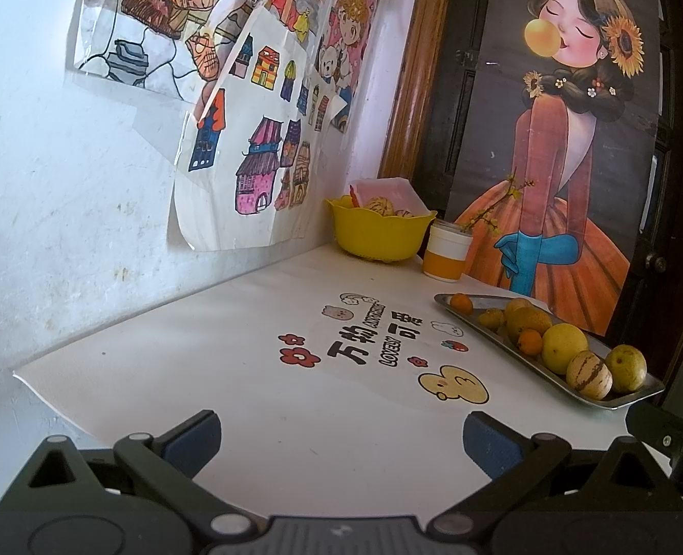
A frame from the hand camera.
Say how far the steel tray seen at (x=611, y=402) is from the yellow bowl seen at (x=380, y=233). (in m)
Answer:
0.473 m
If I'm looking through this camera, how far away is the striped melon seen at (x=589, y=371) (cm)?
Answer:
28.1 cm
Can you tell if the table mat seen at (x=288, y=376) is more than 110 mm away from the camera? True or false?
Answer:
True
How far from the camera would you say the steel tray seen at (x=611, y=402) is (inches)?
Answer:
10.5 in
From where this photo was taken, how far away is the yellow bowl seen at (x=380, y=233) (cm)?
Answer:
66.5 cm
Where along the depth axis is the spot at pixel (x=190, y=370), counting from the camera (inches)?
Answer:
8.7 in
